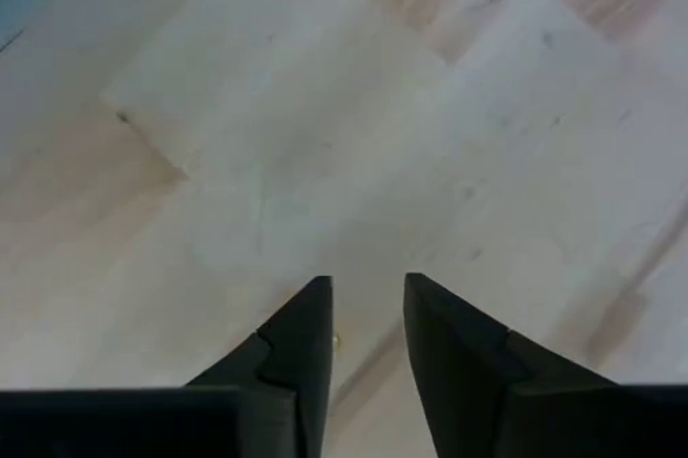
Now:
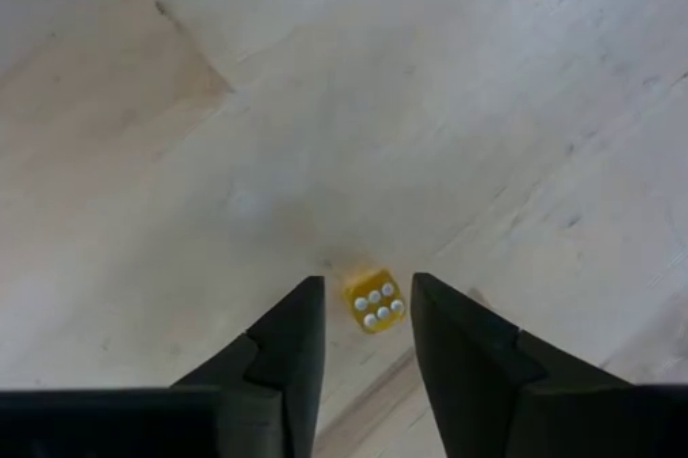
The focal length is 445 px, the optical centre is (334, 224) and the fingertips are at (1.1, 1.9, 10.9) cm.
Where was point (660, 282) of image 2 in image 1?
[556, 294]
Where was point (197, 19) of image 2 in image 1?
[153, 124]
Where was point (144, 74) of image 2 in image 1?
[113, 172]
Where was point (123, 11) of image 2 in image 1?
[92, 124]
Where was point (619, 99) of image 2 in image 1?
[504, 148]
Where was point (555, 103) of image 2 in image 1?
[451, 158]
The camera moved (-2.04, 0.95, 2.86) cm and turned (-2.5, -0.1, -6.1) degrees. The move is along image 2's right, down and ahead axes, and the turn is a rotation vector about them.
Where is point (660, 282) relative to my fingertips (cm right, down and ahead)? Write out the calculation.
Same point in image 1: (556, 294)
Lens distortion: small
Corrected for the turn = (556, 294) rotated by (2.5, 0.1, 6.1) degrees = (548, 297)
Shift in x = 548 - 660 = -112 px
Pixels from centre = 548 - 334 = 214 px
Depth = (focal length * move right - pixels from centre * move ahead) / shift = (445 * (-2.04) - 214 * 2.86) / (-112) = (-907.8 - 612.04) / (-112) = -1519.84 / (-112) = 13.6 cm
Right of the camera = (x - centre x) * depth / focal length = (660 - 334) * 13.6 / 445 = 10.0 cm
Down from the camera = (y - centre y) * depth / focal length = (282 - 224) * 13.6 / 445 = 1.8 cm
From the fingertips = (right, down, depth) - fingertips = (10.0, 1.8, 13.6) - (1.1, 1.9, 10.9) = (8.9, -0.1, 2.7) cm
Between the fingers? no
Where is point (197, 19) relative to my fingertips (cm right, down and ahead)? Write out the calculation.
Same point in image 1: (153, 124)
Lens distortion: small
Corrected for the turn = (153, 124) rotated by (2.5, 0.1, 6.1) degrees = (165, 85)
Shift in y = 85 - 19 = 66 px
Pixels from centre = 85 - 224 = -139 px
Depth = (focal length * move down - pixels from centre * move ahead) / shift = (445 * 0.95 - (-139) * 2.86) / 66 = (422.75 - (-397.54)) / 66 = 820.29 / 66 = 12.4 cm
Right of the camera = (x - centre x) * depth / focal length = (197 - 334) * 12.4 / 445 = -3.8 cm
Down from the camera = (y - centre y) * depth / focal length = (19 - 224) * 12.4 / 445 = -5.7 cm
From the fingertips = (right, down, depth) - fingertips = (-3.8, -5.7, 12.4) - (1.1, 1.9, 10.9) = (-4.9, -7.6, 1.5) cm
Between the fingers? no
